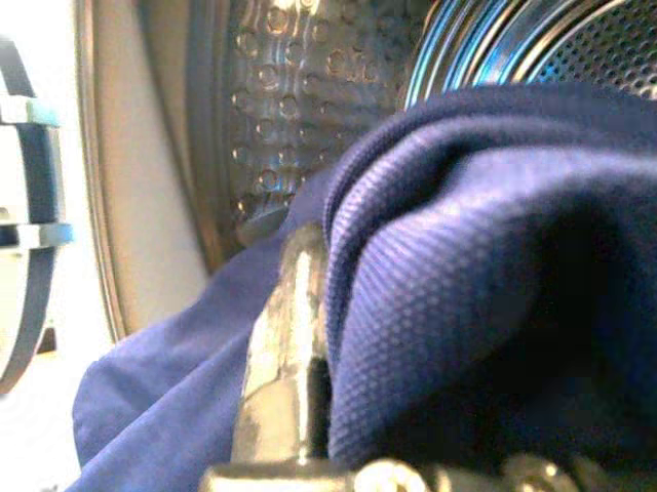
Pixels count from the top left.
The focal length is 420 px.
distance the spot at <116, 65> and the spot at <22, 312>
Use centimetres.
16.7 centimetres
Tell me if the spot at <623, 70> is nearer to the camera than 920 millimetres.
yep
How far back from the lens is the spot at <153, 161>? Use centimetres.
27.8 centimetres
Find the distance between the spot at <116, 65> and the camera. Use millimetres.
249 millimetres
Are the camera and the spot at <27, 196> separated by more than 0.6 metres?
nope
